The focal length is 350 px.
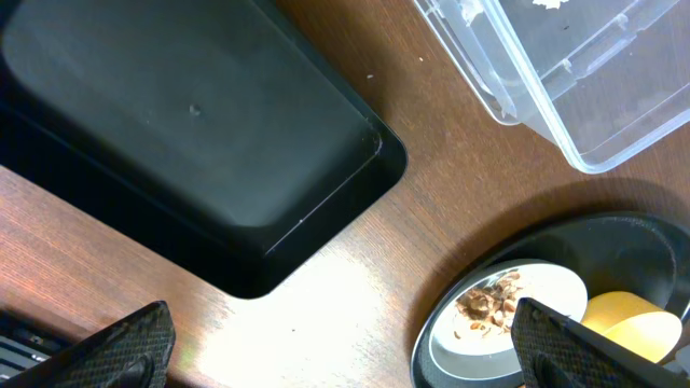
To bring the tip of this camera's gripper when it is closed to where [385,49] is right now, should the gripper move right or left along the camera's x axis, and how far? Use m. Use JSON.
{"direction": "right", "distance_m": 0.030}

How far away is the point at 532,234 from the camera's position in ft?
1.151

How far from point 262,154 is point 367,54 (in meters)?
0.112

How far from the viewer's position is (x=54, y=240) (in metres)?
0.292

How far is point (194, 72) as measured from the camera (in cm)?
24.7

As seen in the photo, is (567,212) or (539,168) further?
(567,212)

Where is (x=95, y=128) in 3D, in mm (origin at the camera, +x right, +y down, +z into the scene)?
(-185, -49, 256)

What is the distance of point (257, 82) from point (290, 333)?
26.7 centimetres

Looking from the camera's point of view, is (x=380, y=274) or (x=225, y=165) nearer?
(x=225, y=165)

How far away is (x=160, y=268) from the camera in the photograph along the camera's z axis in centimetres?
32.0

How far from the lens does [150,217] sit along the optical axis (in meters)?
0.284

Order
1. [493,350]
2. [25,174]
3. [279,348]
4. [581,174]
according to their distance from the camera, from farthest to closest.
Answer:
[493,350], [279,348], [581,174], [25,174]

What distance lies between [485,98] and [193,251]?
274mm

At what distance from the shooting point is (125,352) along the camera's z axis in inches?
2.94

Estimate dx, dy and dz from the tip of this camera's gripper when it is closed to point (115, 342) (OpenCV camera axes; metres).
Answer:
(-0.047, -0.003, -0.023)

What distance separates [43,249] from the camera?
29.4 cm

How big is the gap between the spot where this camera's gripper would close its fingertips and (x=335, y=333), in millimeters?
322

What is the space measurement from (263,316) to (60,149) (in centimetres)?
23.1

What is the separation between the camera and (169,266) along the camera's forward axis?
320 mm

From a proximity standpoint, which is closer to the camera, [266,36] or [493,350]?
[266,36]

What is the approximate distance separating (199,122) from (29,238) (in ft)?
0.589

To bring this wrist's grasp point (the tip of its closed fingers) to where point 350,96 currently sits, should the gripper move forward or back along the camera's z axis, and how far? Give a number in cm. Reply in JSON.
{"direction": "forward", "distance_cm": 17.0}

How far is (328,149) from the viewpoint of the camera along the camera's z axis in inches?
11.33

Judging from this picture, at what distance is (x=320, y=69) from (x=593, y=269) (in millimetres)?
379

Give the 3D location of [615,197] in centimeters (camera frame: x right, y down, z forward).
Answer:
(27.5, 0.2, 35.5)

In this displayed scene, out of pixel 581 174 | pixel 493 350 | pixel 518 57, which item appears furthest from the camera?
pixel 493 350

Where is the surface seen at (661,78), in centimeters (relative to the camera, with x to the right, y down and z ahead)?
(20.7, -7.7, 22.7)
